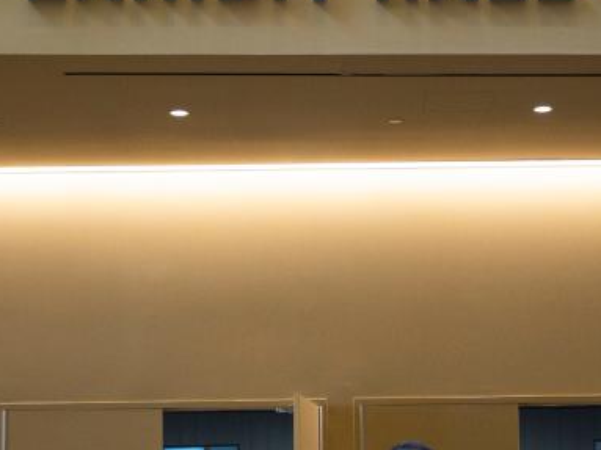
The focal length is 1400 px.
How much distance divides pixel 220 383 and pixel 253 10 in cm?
334

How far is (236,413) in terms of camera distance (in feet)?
32.6

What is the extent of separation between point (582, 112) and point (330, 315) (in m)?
2.45

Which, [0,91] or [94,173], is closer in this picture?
[0,91]

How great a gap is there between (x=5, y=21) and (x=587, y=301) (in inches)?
185

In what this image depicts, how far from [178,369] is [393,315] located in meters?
1.58

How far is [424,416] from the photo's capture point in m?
9.73

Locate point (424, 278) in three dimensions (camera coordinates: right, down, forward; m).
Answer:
(0.89, 0.38, 10.07)

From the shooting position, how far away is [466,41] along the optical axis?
24.6ft

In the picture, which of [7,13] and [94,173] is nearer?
[7,13]

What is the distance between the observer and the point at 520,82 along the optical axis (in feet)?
26.2

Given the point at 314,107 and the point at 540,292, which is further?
the point at 540,292

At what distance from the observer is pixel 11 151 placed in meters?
9.59

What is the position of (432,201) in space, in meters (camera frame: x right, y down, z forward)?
(0.95, -0.17, 10.16)

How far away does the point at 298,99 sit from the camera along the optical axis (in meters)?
8.35

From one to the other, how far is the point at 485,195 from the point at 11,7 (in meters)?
4.02

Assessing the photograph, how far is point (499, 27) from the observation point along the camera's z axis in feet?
24.6

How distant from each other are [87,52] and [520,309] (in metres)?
4.02

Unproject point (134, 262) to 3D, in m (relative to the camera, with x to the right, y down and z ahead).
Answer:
(-1.19, 0.27, 10.13)

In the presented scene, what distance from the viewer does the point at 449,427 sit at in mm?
9688

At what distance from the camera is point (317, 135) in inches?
363
